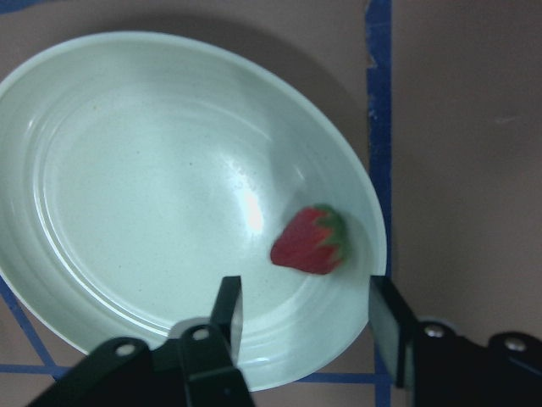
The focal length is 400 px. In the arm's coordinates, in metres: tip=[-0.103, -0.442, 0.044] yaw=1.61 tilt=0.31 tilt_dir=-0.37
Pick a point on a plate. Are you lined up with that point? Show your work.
Plate: at (161, 157)
Where the gripper would land: (311, 254)
Offset right in the image ≈ -0.071 m
Offset up in the image ≈ 0.043 m
Image right, in the arm's axes = (cos(yaw), sin(yaw)) = (cos(1.61), sin(1.61)) = (-0.039, 0.999)
Image up, in the arm's axes = (-sin(yaw), cos(yaw)) = (-0.999, -0.039)
Move = offset right × image right + offset up × image up = -0.071 × (-0.039, 0.999) + 0.043 × (-0.999, -0.039) = (-0.040, -0.073) m
Goal = tip + move = (-0.103, -0.442) + (-0.040, -0.073) = (-0.143, -0.515) m
Distance to move = √((-0.040)² + (-0.073)²) = 0.083 m
Lined up (within 0.02 m)? 0.083 ≥ 0.02, so no
